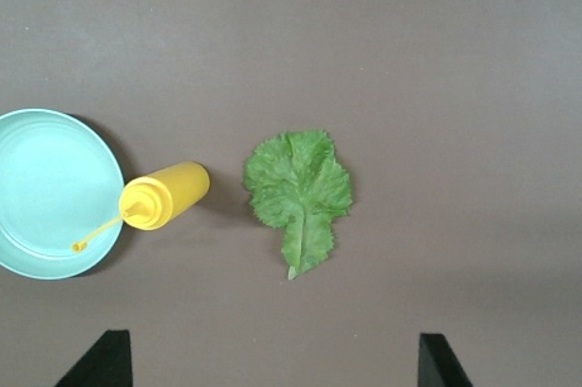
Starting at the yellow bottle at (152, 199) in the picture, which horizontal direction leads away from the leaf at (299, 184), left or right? left
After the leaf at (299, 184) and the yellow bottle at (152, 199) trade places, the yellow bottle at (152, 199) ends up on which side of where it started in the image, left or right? right
